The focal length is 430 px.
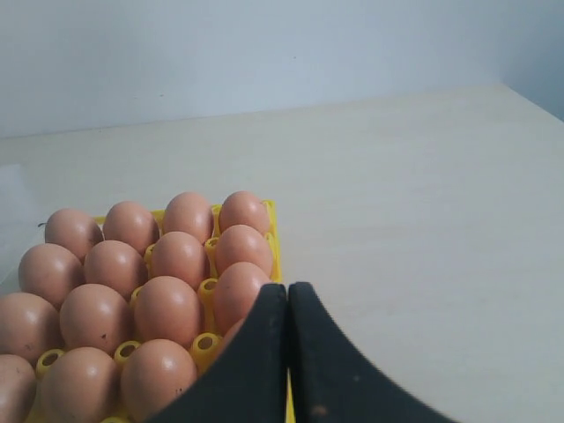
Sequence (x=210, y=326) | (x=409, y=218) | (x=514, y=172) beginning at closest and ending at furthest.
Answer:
(x=210, y=326), (x=409, y=218), (x=514, y=172)

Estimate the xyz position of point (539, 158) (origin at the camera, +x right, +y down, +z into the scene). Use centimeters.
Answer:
(30.0, -4.2, 50.9)

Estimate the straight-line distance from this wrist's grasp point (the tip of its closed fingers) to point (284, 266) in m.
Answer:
0.27

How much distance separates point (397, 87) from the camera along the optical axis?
697mm

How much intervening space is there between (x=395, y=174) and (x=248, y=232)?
251mm

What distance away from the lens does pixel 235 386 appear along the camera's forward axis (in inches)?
2.78

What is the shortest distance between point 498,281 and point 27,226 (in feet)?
1.52

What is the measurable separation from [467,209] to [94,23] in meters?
0.54

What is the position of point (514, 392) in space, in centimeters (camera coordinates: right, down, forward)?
(14.8, 12.6, 27.8)

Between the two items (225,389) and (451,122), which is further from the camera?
(451,122)

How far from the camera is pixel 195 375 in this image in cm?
24.6

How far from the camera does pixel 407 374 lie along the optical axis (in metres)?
0.29

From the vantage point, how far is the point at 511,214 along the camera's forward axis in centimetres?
42.6

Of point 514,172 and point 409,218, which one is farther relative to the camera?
point 514,172

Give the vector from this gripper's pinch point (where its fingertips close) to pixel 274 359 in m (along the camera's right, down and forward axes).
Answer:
(-0.003, -0.003, -0.040)

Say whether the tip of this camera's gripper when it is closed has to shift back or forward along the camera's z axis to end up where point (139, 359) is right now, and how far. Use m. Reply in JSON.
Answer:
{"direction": "forward", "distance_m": 0.116}

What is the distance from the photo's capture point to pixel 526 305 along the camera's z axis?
13.17 inches

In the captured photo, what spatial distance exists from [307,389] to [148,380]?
0.616 feet

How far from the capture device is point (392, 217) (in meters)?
0.44

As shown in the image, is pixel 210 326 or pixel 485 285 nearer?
pixel 210 326

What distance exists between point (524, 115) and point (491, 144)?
0.11 metres

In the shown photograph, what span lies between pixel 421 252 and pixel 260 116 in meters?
0.37

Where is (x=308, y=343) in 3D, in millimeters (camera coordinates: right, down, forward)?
(5, 29, 85)

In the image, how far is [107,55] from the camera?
63.0 centimetres

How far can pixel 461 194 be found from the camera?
0.46 metres

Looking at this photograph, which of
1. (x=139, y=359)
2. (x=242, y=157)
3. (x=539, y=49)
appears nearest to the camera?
(x=139, y=359)

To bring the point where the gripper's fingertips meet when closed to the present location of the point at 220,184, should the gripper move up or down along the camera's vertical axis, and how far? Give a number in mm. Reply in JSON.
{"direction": "up", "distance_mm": 45}
